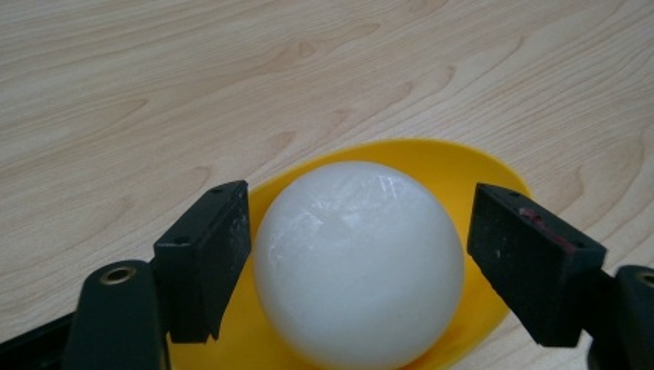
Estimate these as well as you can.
What is the distance between the camera and the shallow yellow plastic bowl located at (454, 165)? (in millimeters)
Answer 'missing' if you can't see it.
About 119 mm from the camera.
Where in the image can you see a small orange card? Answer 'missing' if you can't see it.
missing
